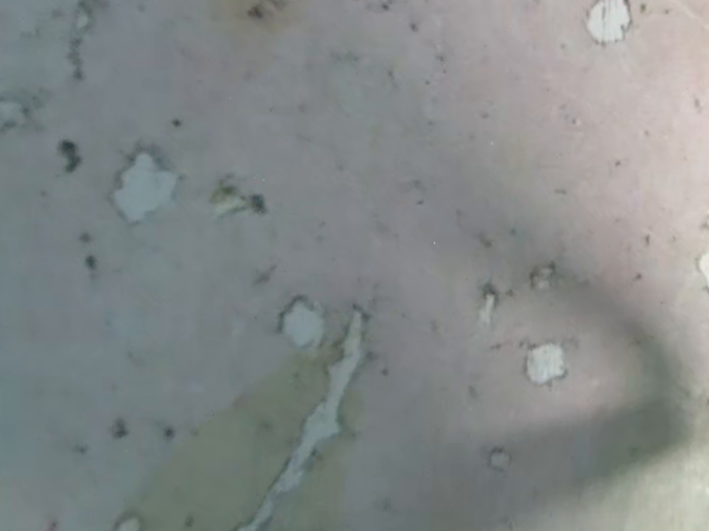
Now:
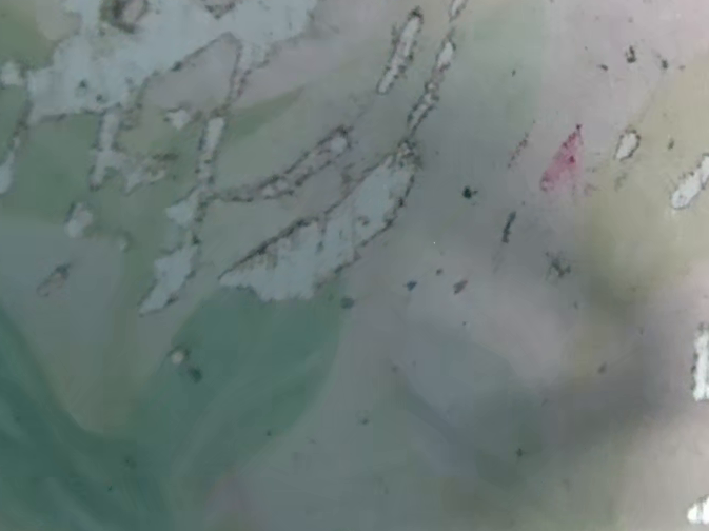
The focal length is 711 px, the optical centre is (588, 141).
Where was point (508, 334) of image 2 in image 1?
out of view
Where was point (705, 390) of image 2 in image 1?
out of view
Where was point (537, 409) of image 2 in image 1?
out of view
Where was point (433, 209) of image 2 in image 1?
out of view
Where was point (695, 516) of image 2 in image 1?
out of view
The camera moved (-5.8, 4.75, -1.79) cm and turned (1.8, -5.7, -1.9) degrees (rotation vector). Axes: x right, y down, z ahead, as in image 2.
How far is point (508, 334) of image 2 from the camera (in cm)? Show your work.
Match in image 1: out of view, so can't triangulate
Depth by eye: about 11.3 cm
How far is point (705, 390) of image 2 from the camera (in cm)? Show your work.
Match in image 1: out of view, so can't triangulate
Depth by eye: about 12.0 cm
